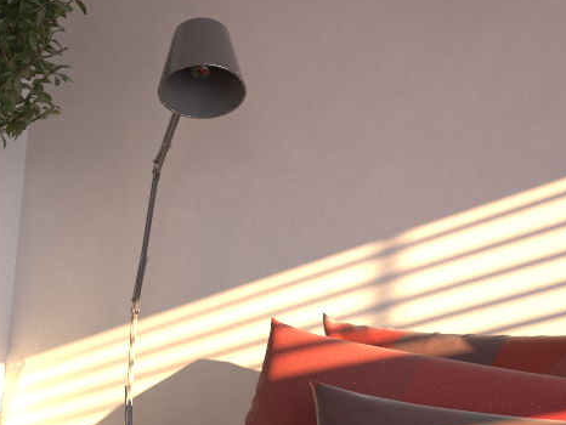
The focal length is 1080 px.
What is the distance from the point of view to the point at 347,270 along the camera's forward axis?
112 inches

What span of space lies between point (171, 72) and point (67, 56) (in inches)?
54.6

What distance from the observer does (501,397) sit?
6.71 feet

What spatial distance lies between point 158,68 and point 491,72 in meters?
1.12

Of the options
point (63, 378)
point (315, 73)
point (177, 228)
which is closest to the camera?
point (315, 73)

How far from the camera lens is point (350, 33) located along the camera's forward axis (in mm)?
2928

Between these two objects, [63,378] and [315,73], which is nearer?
[315,73]

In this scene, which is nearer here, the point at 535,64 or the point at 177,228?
the point at 535,64

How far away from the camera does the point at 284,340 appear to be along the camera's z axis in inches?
89.6

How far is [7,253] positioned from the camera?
368 centimetres

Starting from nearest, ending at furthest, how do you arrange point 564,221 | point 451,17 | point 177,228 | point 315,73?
point 564,221
point 451,17
point 315,73
point 177,228

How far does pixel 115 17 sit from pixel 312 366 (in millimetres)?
1710

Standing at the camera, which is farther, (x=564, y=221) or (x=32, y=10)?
(x=32, y=10)

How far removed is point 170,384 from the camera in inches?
126

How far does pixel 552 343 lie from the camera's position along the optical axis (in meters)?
2.28

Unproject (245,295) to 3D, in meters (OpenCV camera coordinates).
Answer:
(-0.11, 0.24, 3.06)

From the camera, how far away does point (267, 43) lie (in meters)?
3.10

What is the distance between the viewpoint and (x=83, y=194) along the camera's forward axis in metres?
3.52

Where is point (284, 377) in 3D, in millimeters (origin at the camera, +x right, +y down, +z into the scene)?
(5, 336, 2191)

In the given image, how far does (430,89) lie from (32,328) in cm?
165

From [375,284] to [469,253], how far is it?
0.89ft

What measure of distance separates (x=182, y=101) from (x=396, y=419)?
37.7 inches

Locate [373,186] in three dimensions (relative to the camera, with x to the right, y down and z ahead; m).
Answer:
(0.23, -0.06, 2.83)
